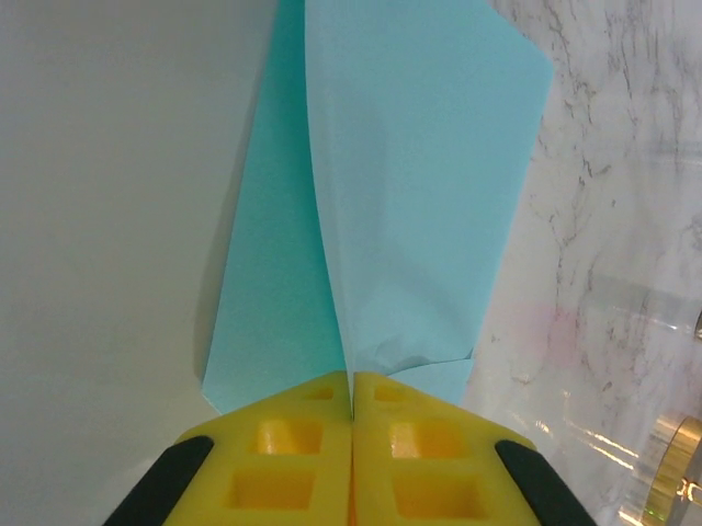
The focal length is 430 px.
Operator: Looking at this photo, what's the depth of the teal paper at (276, 331) in inches? No need to be exact.
Robot: ~4 in.
Operator: You're trying to reach the teal paper at (276, 331). Move left or right?
Robot: Left.
